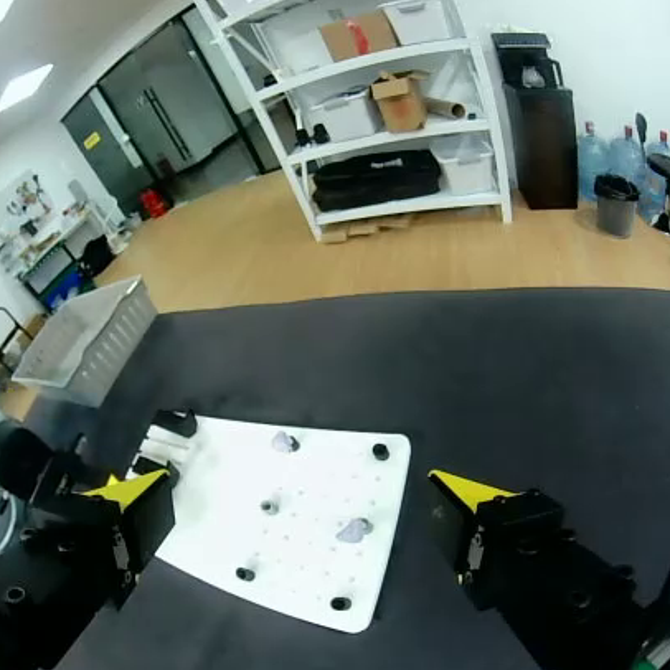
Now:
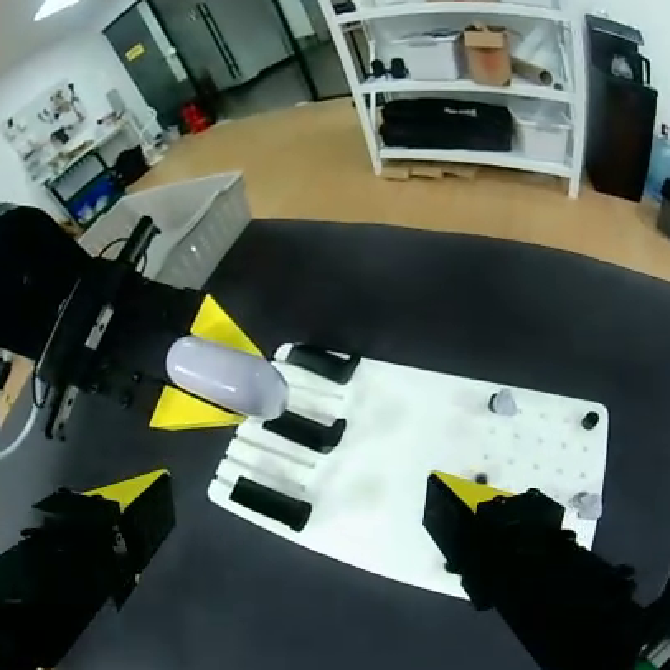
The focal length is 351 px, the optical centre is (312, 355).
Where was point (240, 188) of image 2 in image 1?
[142, 290]
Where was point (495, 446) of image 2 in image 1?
[288, 480]
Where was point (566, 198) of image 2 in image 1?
[501, 225]
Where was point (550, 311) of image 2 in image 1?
[362, 354]
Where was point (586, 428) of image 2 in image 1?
[378, 457]
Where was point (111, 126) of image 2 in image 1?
[76, 216]
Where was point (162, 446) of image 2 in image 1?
hidden
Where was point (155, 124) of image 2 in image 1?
[118, 212]
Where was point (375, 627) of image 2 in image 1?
[203, 625]
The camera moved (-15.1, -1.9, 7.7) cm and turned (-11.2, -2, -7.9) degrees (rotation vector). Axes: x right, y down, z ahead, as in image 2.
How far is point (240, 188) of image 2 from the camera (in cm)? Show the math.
Match in image 1: (142, 290)
Lens distortion: too large to triangulate
Estimated depth: about 45.3 cm
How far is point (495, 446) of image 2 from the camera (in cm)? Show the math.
Match in image 1: (288, 480)
Lens distortion: too large to triangulate
Estimated depth: about 21.9 cm
